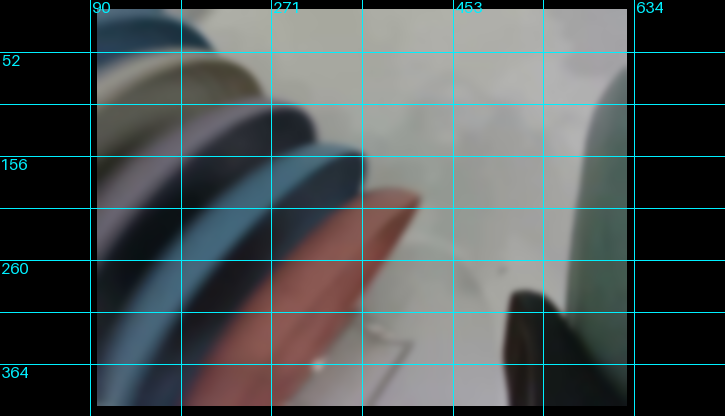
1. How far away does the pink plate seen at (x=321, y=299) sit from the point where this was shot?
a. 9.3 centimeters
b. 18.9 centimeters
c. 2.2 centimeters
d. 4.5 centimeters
b. 18.9 centimeters
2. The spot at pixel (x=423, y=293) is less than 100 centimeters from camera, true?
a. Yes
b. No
a. Yes
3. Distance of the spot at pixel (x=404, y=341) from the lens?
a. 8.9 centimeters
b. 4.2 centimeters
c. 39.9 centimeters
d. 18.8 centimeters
c. 39.9 centimeters
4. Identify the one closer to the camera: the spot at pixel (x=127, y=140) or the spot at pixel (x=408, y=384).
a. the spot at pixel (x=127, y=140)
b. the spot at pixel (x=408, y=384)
a. the spot at pixel (x=127, y=140)
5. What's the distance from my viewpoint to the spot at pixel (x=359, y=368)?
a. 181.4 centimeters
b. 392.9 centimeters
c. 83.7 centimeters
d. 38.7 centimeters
d. 38.7 centimeters
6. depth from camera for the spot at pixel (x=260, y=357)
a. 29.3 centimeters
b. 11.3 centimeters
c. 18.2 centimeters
c. 18.2 centimeters
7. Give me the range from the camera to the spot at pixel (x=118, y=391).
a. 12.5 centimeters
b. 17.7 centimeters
b. 17.7 centimeters
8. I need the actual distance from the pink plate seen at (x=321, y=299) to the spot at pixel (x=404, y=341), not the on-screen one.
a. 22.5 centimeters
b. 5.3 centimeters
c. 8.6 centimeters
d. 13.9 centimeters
a. 22.5 centimeters
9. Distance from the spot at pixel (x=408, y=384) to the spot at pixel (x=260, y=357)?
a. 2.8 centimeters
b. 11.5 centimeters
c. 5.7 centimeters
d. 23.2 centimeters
d. 23.2 centimeters
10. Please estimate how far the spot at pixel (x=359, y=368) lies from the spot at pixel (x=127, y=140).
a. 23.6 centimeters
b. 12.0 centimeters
a. 23.6 centimeters
